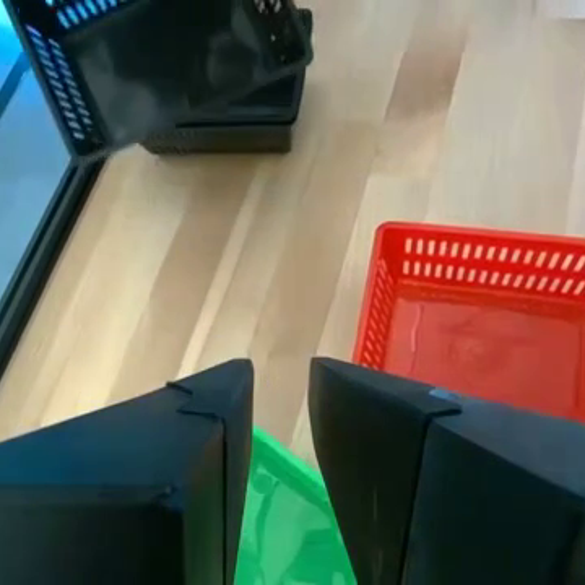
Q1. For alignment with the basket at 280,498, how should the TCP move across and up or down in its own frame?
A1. Go 1 in to the right and 7 in down.

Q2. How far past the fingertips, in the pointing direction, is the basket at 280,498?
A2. 7 in from the fingertips.

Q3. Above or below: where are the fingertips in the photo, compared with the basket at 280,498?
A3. In the photo, the fingertips are above the basket at 280,498.

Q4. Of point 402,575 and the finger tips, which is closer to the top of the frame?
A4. The finger tips are nearer the top of the frame than point 402,575.

